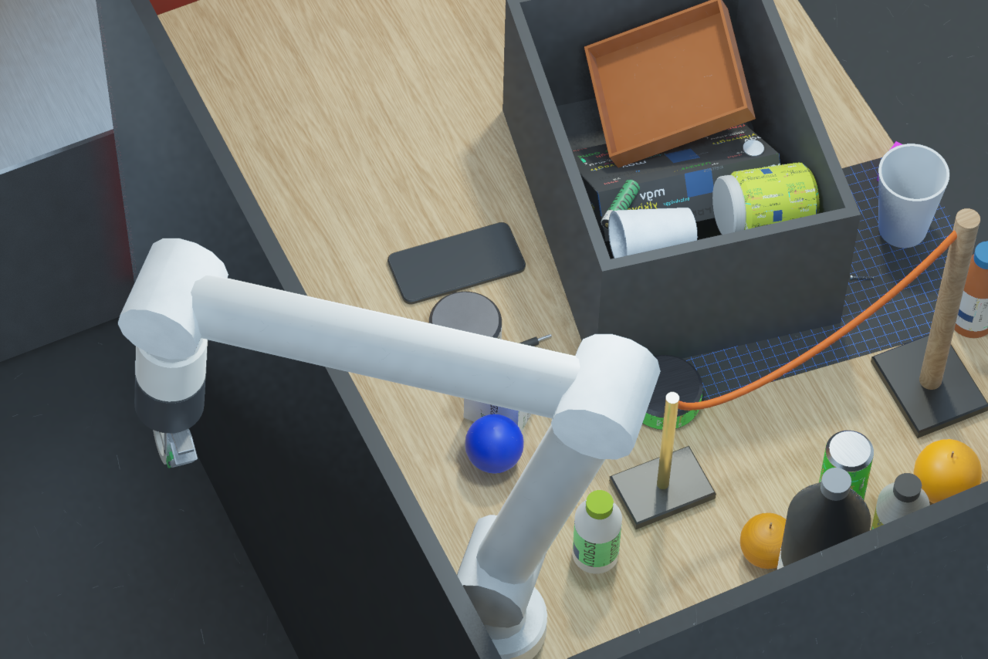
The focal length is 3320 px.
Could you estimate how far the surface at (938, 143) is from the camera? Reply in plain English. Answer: In camera coordinates, the surface at (938, 143) has a depth of 16.2 ft.
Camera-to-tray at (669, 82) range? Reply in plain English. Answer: The tray at (669, 82) has a depth from the camera of 12.7 ft.
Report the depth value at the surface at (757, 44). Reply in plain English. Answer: The depth of the surface at (757, 44) is 12.9 ft.
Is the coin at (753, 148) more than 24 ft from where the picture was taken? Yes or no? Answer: no
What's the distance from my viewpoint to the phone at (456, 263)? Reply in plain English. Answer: From the lens, the phone at (456, 263) is about 12.8 ft away.
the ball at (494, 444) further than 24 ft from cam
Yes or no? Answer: no
